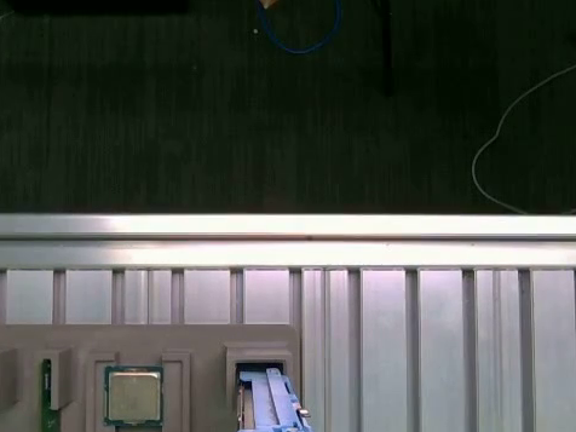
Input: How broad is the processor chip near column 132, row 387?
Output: 3.5 cm
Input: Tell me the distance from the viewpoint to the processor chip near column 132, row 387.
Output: 29.7 cm
